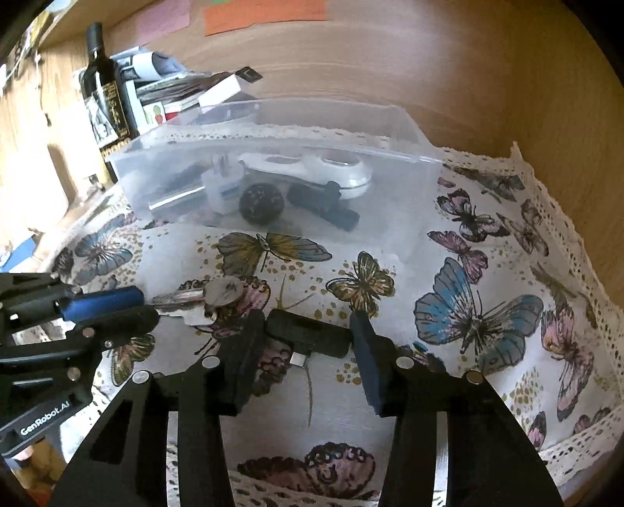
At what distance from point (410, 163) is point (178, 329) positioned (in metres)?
0.15

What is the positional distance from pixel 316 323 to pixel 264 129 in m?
0.28

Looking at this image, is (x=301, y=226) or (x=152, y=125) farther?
(x=152, y=125)

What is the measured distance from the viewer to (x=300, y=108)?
0.775 ft

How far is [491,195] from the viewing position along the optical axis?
0.22m

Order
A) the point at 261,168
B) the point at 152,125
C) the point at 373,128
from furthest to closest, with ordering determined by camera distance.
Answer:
the point at 152,125 > the point at 373,128 > the point at 261,168

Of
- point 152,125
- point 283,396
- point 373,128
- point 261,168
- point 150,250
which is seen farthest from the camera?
point 152,125

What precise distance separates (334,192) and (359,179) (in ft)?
0.06

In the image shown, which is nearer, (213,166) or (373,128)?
(213,166)

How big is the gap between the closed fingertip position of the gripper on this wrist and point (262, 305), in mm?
28

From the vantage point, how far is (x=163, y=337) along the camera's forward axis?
11.5cm

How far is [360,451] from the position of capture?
0.250ft

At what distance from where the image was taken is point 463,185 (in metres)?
0.23

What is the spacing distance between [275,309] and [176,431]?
8.3 centimetres

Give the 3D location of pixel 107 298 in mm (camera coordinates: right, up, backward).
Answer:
(-118, -24, -105)

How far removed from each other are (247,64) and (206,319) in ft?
1.30

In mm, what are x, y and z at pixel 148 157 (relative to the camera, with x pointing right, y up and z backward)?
(-115, 74, -136)

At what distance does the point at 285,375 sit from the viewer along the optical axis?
104mm

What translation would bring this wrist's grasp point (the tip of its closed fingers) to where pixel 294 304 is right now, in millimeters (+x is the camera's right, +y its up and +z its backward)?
(-8, 11, -3)

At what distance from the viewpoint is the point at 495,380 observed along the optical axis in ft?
0.24

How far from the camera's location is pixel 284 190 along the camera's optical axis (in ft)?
0.47

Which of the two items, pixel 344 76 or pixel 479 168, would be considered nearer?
pixel 479 168

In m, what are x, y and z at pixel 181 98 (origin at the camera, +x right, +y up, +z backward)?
(-0.185, 0.235, -0.260)

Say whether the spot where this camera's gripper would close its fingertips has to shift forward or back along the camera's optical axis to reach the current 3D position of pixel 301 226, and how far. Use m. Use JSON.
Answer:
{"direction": "forward", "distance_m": 0.034}

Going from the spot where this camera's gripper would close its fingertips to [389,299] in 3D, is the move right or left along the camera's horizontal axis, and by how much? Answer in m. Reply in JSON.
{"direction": "right", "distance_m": 0.047}

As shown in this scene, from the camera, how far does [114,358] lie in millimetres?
101

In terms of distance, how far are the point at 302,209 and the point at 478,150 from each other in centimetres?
37.8
